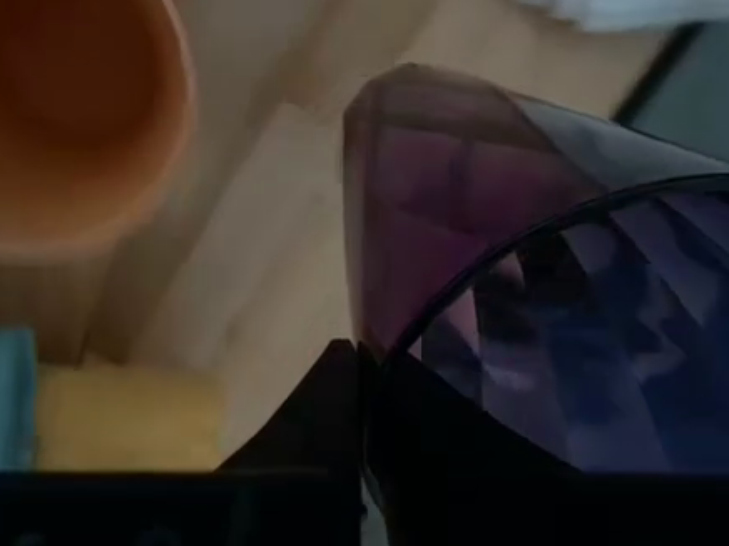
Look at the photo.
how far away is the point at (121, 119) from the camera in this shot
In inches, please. 9.4 in
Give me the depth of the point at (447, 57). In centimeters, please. 32.2 cm
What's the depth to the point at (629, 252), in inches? 5.3 in
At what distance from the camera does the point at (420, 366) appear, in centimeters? 9.1 cm
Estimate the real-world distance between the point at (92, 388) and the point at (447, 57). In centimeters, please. 26.0 cm
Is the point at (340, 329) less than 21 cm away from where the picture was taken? No
